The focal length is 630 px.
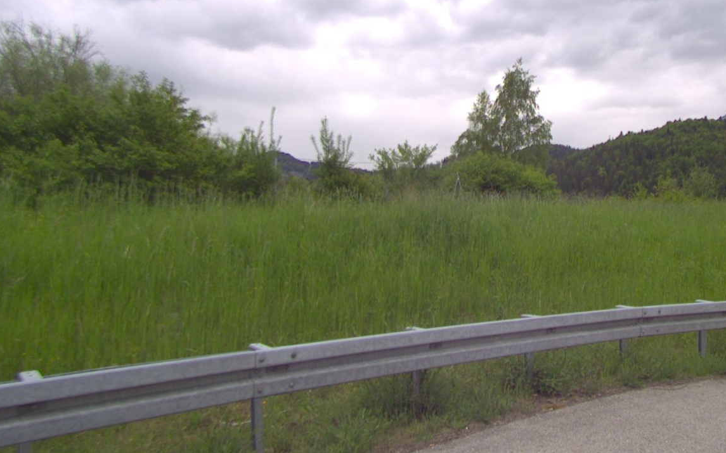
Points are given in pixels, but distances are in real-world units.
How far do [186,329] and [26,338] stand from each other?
135 centimetres

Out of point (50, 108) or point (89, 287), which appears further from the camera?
point (50, 108)

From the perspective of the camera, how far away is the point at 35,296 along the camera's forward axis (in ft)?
22.1

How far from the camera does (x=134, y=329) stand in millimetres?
6426

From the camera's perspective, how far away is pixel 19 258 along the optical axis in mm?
6985

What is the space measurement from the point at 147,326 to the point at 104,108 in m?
7.53

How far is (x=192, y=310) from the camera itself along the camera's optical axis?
6.47m

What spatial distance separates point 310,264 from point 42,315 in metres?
3.02

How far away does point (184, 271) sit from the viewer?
24.4ft

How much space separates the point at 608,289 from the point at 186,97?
403 inches

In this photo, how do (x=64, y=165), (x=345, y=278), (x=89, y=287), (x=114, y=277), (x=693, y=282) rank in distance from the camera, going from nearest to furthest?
(x=89, y=287) → (x=114, y=277) → (x=345, y=278) → (x=693, y=282) → (x=64, y=165)

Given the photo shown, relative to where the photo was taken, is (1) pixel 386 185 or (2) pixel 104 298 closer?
(2) pixel 104 298

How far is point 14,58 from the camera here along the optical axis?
43.6 feet

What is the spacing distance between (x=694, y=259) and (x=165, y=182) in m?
10.6

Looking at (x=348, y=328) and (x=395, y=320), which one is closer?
(x=348, y=328)

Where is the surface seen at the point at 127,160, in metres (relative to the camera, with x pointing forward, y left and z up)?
(13.15, 4.54, 1.24)

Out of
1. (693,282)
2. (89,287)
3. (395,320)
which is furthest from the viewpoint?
(693,282)

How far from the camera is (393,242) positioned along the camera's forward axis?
919 centimetres

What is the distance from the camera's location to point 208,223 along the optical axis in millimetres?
8836

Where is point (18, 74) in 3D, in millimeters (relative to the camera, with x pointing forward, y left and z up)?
(13620, 6735, 2901)

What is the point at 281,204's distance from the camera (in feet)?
31.1

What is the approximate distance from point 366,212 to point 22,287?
17.3 feet

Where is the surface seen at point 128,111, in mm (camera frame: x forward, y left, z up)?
(13263, 4568, 2191)
